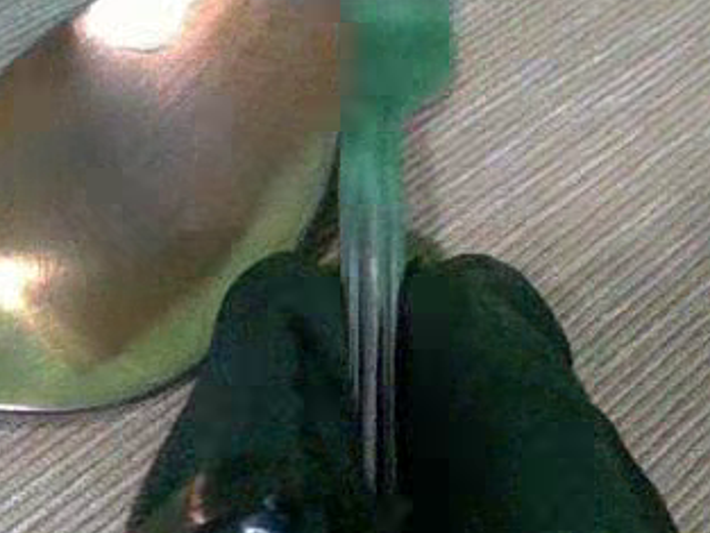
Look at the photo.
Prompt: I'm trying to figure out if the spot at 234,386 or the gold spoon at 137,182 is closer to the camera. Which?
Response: the spot at 234,386

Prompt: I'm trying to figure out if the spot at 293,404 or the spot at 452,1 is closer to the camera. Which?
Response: the spot at 293,404

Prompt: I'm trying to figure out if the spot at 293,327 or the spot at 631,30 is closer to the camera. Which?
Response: the spot at 293,327

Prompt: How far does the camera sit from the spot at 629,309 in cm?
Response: approx. 11.4 centimeters

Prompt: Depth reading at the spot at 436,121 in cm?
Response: approx. 12.1 centimeters

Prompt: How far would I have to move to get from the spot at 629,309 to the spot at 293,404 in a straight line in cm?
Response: approx. 5.8 centimeters

